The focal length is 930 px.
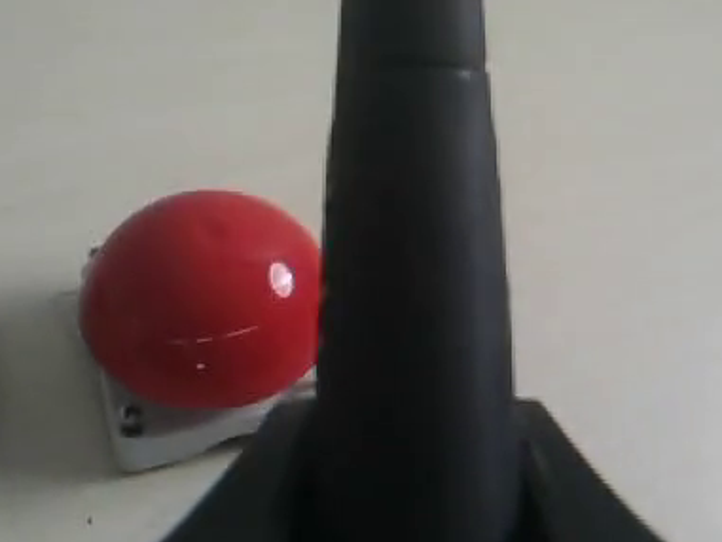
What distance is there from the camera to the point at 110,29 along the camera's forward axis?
0.486 metres

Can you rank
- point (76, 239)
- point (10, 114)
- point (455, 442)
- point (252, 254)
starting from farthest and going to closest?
point (10, 114)
point (76, 239)
point (252, 254)
point (455, 442)

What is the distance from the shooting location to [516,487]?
92 mm

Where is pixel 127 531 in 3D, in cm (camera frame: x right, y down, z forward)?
(-8.0, 8.9, 33.4)

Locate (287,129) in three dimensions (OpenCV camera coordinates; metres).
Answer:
(-0.037, -0.071, 0.465)

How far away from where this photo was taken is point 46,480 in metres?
0.340

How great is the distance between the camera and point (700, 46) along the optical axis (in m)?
0.572

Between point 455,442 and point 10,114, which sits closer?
point 455,442

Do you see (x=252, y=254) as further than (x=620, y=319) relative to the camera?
No

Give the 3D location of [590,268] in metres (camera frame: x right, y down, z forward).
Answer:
(0.110, -0.001, 0.444)

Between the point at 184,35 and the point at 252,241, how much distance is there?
211 millimetres

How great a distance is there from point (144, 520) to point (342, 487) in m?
0.268

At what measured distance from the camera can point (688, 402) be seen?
0.407 m

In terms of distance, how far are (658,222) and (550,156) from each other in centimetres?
6.5

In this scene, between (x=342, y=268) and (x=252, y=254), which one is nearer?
(x=342, y=268)

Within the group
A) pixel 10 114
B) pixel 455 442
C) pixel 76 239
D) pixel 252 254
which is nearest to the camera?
pixel 455 442

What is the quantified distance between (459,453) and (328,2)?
1.575ft

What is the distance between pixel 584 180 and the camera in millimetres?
480

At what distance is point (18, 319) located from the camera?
375 mm

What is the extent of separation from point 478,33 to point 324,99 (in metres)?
0.389

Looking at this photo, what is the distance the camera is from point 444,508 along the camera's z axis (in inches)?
3.32

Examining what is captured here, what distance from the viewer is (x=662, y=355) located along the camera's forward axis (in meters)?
0.420

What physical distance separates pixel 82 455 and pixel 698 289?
28.8cm
